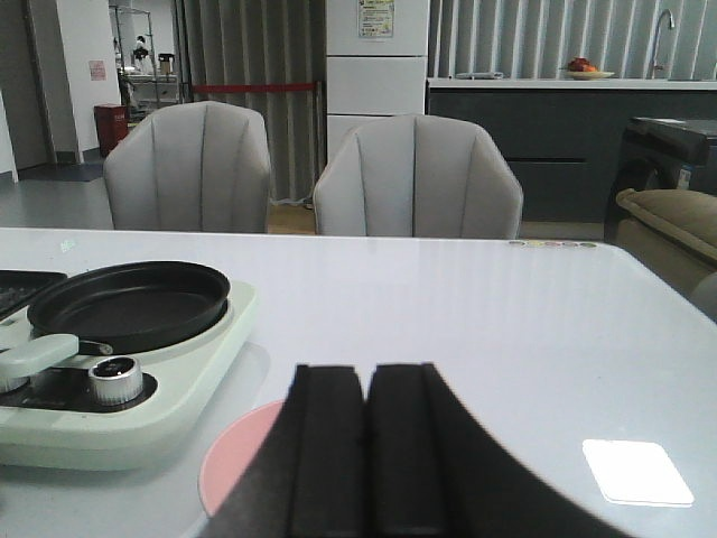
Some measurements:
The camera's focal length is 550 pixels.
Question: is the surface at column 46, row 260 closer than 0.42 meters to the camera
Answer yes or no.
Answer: No.

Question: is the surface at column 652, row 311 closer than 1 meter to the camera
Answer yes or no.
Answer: Yes.

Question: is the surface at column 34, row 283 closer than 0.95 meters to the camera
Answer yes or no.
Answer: Yes.

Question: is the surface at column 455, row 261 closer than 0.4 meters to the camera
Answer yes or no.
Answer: No.

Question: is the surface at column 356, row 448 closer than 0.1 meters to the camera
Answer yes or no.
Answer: Yes.

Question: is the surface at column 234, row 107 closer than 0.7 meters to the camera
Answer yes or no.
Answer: No.

